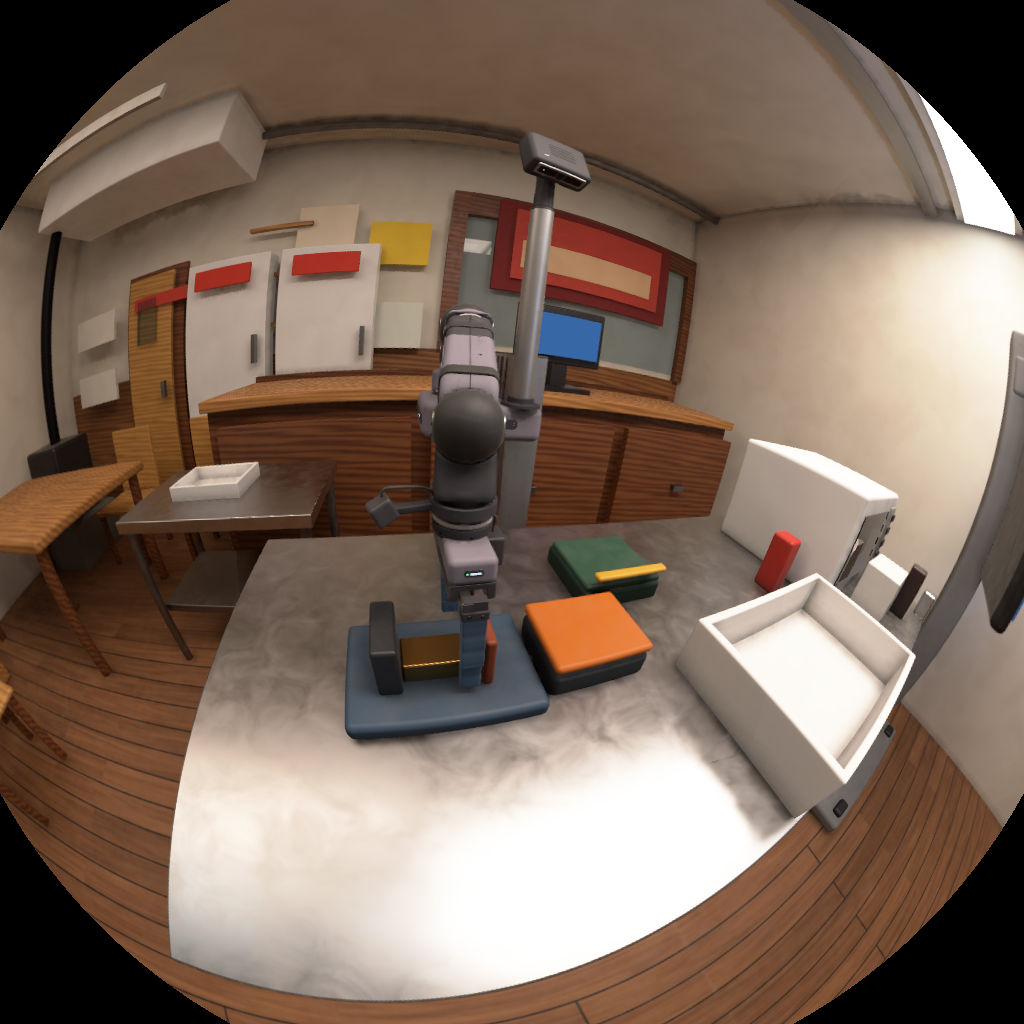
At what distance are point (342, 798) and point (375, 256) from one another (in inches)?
102.31

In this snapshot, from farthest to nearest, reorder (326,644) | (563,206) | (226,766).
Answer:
(563,206) > (326,644) > (226,766)

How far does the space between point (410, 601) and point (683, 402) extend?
336.5 cm

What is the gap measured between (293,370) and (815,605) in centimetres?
282.0

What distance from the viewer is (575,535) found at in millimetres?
842

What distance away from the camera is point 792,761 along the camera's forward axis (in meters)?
0.25

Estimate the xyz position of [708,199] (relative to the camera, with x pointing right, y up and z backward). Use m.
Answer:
(1.694, 2.695, -1.834)

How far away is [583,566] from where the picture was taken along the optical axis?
2.052ft

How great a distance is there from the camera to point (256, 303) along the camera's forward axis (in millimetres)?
1632

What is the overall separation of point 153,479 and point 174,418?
0.51 metres

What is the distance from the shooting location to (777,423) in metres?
2.10

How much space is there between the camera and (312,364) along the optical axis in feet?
6.47

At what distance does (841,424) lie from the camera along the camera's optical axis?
1.57 m

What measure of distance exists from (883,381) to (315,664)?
2.90 metres

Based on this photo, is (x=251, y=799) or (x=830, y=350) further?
(x=830, y=350)

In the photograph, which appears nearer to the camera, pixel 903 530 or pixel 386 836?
pixel 386 836

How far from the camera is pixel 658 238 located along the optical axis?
2.38 meters

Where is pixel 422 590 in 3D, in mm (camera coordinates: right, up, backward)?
(-158, -138, -597)

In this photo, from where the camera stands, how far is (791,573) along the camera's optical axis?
27.45 inches

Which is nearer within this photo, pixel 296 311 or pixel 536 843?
pixel 536 843

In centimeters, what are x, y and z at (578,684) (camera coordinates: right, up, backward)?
(8.8, -22.8, -42.1)

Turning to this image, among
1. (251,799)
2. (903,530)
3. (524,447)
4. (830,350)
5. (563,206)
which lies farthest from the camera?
(563,206)

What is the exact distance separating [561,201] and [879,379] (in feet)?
8.81
